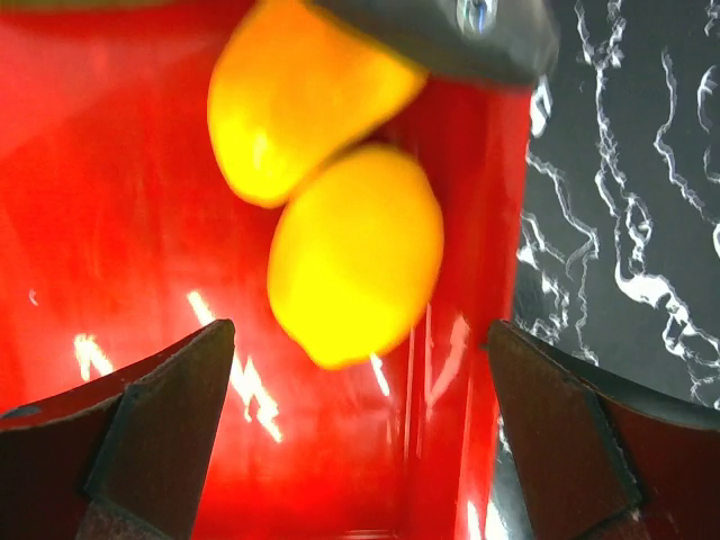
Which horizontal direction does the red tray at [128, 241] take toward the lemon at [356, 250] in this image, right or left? right
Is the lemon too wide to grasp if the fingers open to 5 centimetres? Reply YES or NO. YES.
